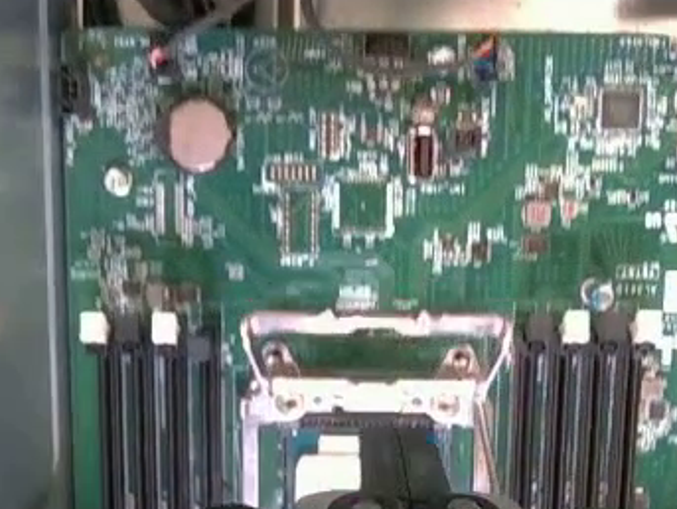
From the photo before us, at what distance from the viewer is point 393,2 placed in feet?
0.760

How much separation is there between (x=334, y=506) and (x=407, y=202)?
0.127 m

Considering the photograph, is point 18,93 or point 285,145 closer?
point 18,93

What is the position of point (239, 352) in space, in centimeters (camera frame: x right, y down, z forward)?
(-3.0, 2.9, 23.5)

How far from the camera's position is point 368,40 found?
22.0cm

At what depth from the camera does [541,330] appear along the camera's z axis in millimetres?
214

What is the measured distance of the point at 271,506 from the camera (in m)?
0.240

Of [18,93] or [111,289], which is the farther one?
[111,289]

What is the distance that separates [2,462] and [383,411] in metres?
0.105

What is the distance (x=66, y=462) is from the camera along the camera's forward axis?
0.240 m

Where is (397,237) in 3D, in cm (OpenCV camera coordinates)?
(1.7, -0.5, 22.9)

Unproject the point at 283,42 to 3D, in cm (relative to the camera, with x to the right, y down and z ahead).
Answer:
(-1.6, -6.1, 22.1)

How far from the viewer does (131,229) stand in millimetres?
230

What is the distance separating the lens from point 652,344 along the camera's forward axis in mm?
218

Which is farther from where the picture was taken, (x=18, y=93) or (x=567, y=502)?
(x=567, y=502)

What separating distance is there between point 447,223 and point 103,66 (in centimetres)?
11.0

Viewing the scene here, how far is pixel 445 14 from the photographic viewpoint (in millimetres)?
232

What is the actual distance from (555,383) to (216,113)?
12.7cm

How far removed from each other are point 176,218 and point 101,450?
0.242ft

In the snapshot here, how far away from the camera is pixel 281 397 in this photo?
0.230m

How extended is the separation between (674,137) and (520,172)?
0.045 m
